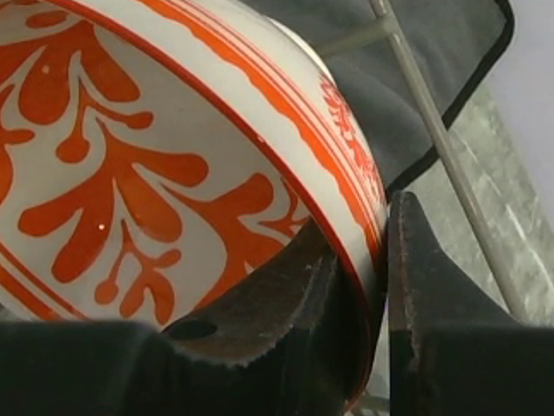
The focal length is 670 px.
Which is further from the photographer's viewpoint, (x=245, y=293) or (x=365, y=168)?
(x=365, y=168)

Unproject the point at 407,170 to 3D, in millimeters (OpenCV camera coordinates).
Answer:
(77, -22, 391)

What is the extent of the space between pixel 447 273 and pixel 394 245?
0.051 ft

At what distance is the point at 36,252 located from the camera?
17.7 centimetres

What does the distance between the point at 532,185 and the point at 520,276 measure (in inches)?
3.59

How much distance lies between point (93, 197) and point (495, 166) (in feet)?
1.148

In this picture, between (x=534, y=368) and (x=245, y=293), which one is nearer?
(x=534, y=368)

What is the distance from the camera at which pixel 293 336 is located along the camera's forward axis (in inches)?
2.91

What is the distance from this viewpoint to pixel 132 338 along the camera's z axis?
36 millimetres

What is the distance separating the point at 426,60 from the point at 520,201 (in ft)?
0.444

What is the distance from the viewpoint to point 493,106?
46.9 cm

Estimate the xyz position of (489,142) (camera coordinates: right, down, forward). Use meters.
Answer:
(0.152, -0.046, 0.463)

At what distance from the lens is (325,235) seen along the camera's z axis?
0.355 ft

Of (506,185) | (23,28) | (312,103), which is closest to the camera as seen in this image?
(312,103)

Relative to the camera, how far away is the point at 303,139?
4.27 inches

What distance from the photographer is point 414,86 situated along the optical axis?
0.174 m

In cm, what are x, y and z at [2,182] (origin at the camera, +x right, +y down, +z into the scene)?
(-6.4, -0.7, 17.2)

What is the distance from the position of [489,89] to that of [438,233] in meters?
0.145

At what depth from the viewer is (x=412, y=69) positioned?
6.80 inches

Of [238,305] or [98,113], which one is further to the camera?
[98,113]

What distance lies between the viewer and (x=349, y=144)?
11.9 cm

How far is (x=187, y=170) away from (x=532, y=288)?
0.374m

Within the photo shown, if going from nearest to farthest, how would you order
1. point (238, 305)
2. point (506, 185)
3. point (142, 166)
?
point (238, 305), point (142, 166), point (506, 185)
